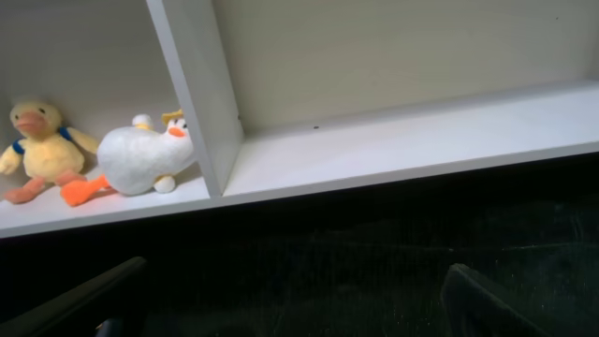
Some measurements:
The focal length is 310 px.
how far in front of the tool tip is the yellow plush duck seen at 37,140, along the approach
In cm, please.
28.3
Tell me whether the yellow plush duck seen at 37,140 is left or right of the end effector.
left
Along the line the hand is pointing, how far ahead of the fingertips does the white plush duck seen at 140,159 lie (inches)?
8.5
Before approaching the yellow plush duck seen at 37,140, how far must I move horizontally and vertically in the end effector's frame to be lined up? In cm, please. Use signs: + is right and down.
(-33.9, 7.7)
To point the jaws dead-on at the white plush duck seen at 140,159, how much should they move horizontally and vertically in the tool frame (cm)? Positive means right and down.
(-17.1, 6.9)
